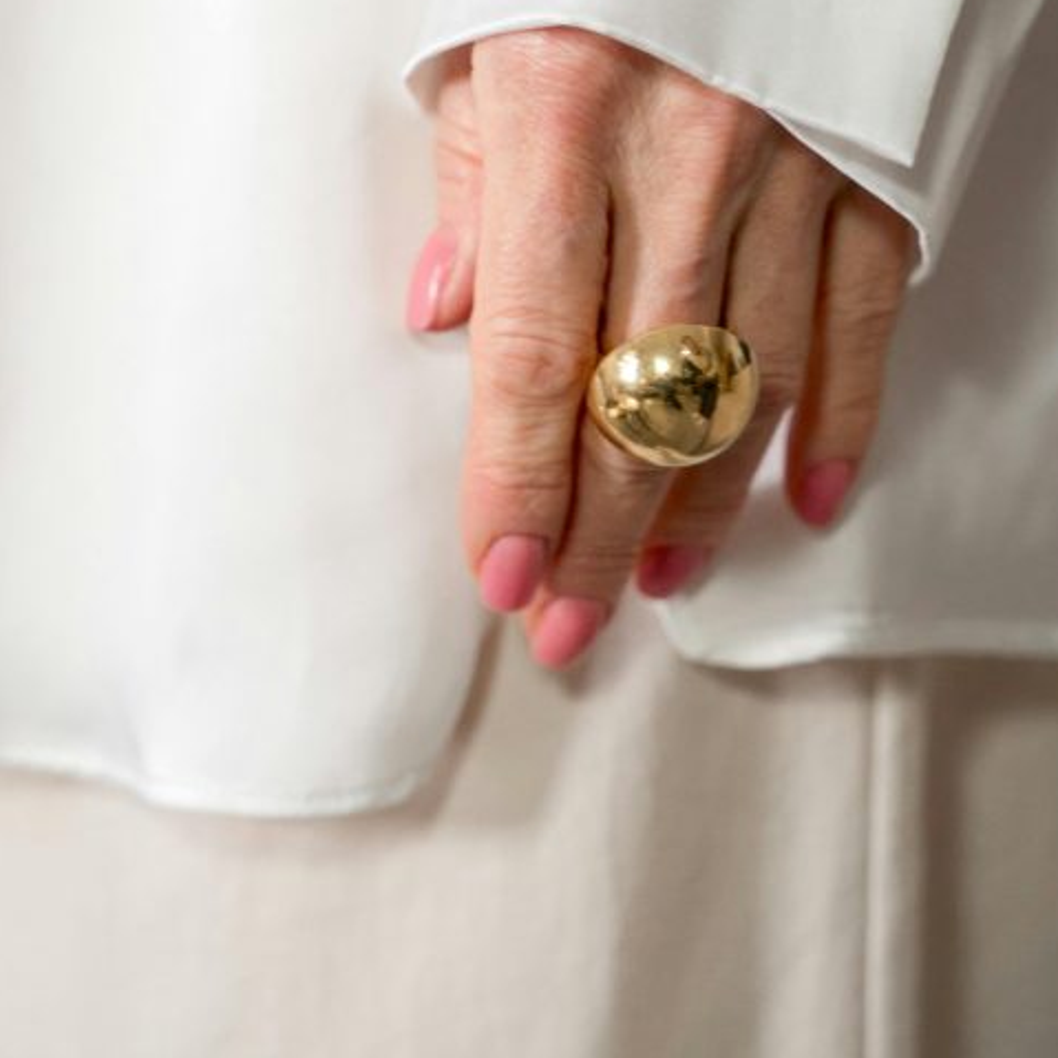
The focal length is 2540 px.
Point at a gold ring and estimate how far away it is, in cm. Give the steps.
Position in the image: (674, 394)
Edge pixels: (588, 409), (758, 376)
Apparent span = √((758 - 588)² + (409 - 376)²) = 173 px
Physical span ≈ 2.4 cm
Depth = focal length × physical span / apparent span = 2540 × 2.4 / 173 = 35.2 cm
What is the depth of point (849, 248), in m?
0.38
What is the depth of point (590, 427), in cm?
36.2
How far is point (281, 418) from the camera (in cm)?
37.3
